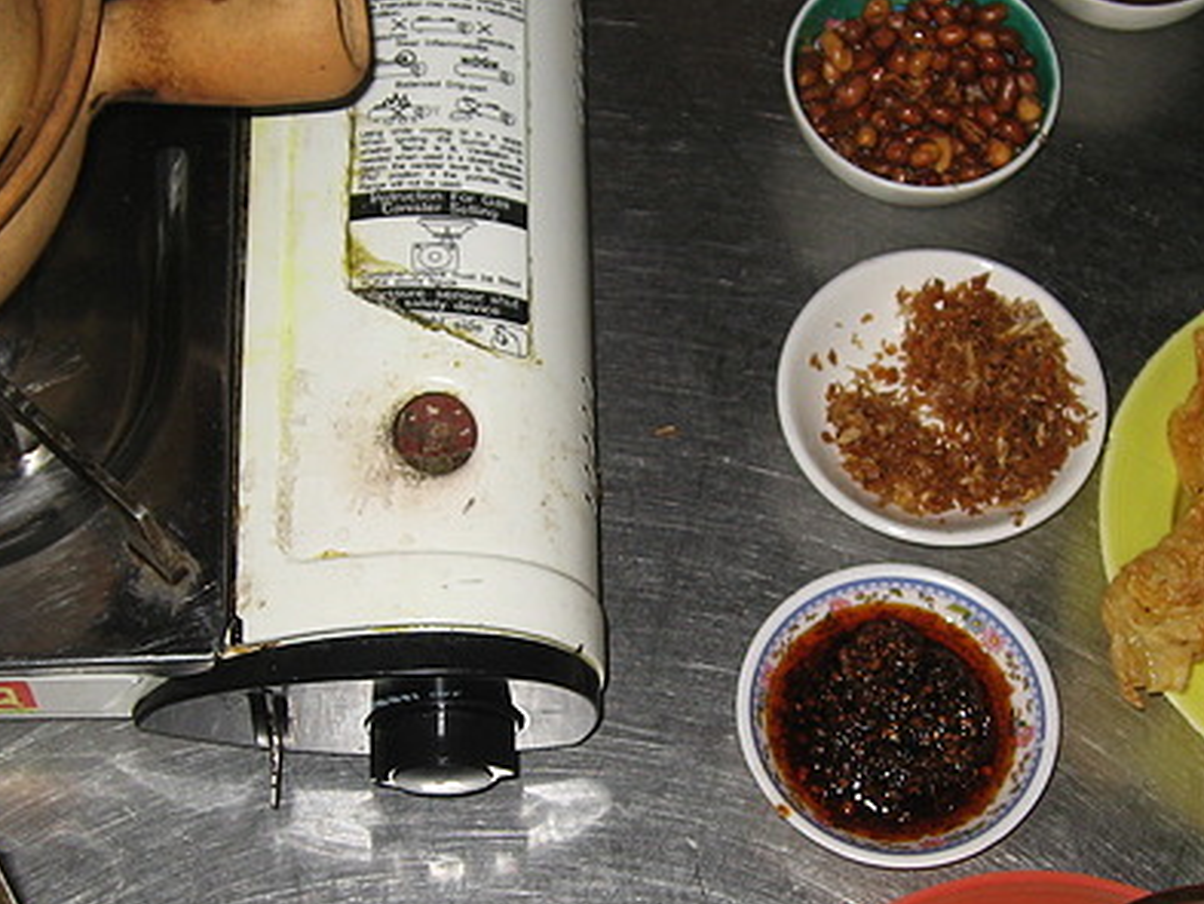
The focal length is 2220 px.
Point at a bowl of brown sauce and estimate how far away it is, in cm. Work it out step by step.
Location: (899, 715)
Opposite edges: (745, 660), (1049, 770)
Size in the image = sqrt((1049 - 745)**2 + (770 - 660)**2) = 323 px
Actual size ~ 9.4 cm
Distance from the camera = focal length * actual size / size in the image = 2220 * 9.4 / 323 = 64.6 cm
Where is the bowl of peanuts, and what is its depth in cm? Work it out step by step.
Location: (920, 81)
Opposite edges: (788, 50), (1052, 108)
Size in the image = sqrt((1052 - 788)**2 + (108 - 50)**2) = 270 px
Actual size ~ 8.5 cm
Distance from the camera = focal length * actual size / size in the image = 2220 * 8.5 / 270 = 69.9 cm
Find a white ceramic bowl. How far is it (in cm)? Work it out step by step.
Location: (865, 338)
Opposite edges: (791, 326), (1086, 479)
Size in the image = sqrt((1086 - 791)**2 + (479 - 326)**2) = 332 px
Actual size ~ 10.2 cm
Distance from the camera = focal length * actual size / size in the image = 2220 * 10.2 / 332 = 68.2 cm
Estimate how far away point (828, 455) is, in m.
0.677
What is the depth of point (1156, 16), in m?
0.726
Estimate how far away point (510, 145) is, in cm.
57.6
